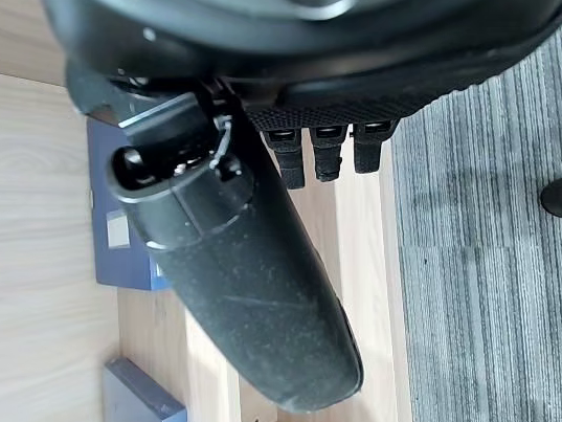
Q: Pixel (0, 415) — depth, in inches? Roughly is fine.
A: It's roughly 17 in from the lens.
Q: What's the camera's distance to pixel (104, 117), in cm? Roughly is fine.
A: 6 cm from the camera.
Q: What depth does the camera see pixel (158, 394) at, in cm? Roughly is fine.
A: Approximately 41 cm.
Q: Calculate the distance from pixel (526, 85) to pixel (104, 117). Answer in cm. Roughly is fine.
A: They're about 69 cm apart.
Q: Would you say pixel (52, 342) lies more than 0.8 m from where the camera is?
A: No.
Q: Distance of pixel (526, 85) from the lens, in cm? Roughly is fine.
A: About 54 cm.
